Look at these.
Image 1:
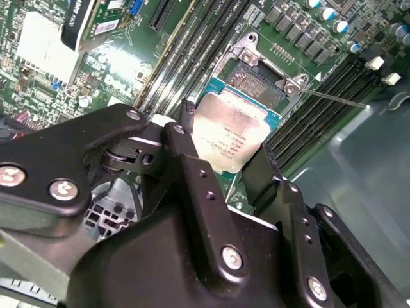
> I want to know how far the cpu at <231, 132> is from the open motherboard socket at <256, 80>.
Around 0.089 meters.
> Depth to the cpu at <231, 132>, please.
Around 0.147 meters.
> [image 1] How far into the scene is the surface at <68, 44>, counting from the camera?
Around 0.147 meters.
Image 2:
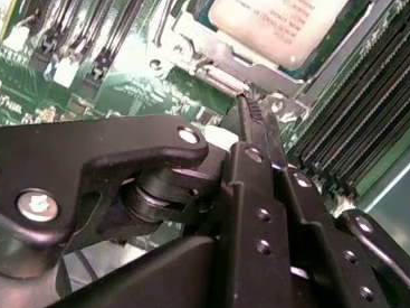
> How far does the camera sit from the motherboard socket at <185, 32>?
Around 0.173 meters.
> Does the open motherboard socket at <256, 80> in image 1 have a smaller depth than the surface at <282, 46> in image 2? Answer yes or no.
No.
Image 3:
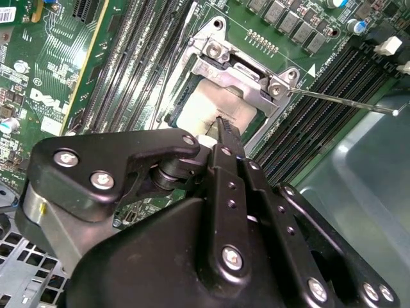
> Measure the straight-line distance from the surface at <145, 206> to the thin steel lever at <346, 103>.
Around 0.172 meters.
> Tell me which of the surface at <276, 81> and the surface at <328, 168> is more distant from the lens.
The surface at <328, 168>.
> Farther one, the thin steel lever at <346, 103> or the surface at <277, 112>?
The surface at <277, 112>.
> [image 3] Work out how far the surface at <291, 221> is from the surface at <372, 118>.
Around 0.129 meters.
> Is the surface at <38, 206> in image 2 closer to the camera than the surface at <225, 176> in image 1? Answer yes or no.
Yes.
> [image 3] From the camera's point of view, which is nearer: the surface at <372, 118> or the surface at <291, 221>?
The surface at <291, 221>.
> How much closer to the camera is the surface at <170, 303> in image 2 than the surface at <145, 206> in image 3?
0.148 meters.
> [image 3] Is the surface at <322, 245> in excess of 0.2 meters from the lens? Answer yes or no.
No.
